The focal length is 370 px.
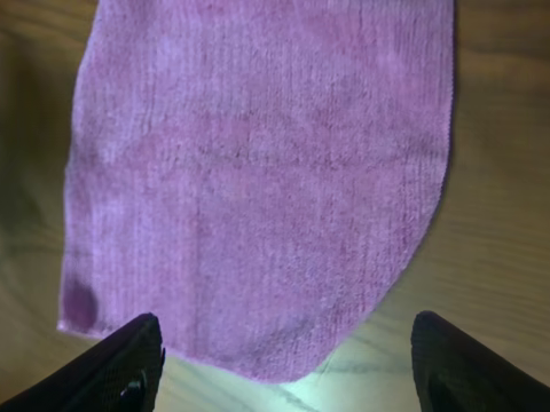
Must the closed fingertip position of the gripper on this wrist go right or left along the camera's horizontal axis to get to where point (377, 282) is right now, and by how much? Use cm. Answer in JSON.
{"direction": "right", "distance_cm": 6.6}

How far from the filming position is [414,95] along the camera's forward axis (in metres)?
0.231

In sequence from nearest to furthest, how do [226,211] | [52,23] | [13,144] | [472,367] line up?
[472,367]
[226,211]
[52,23]
[13,144]

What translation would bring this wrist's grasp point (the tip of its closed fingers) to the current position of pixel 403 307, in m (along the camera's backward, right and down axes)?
(-0.146, 0.082, 0.032)

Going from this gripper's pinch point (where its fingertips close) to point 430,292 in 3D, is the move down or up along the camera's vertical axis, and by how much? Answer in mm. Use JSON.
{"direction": "down", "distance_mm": 21}

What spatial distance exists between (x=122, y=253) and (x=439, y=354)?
28.9 centimetres

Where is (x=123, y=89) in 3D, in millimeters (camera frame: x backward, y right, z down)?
(-309, -126, -96)

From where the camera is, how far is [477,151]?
0.723 ft

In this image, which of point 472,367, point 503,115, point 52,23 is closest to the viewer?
point 472,367

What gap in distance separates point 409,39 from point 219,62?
5.28 inches

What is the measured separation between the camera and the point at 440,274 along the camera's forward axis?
23.1 centimetres

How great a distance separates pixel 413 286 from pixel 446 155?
0.282 ft

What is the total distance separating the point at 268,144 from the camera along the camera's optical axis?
26.7 centimetres

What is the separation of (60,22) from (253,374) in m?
0.342

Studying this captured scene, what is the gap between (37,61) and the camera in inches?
13.40

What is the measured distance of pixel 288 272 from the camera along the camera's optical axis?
265 millimetres

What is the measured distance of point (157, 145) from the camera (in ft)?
0.984

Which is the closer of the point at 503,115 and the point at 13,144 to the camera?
the point at 503,115

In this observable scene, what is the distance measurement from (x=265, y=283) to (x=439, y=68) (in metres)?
0.183

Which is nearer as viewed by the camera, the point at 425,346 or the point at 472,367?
the point at 472,367

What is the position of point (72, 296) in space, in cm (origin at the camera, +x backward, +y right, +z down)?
(-33.8, -18.3, 8.3)

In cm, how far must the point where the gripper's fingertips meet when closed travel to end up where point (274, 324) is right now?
18.5

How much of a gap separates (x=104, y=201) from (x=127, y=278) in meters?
0.069

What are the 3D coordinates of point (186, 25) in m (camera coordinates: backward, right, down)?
(-0.284, -0.068, -0.138)

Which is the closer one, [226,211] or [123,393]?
[123,393]

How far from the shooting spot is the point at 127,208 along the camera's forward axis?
313mm

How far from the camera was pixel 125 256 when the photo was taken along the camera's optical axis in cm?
31.4
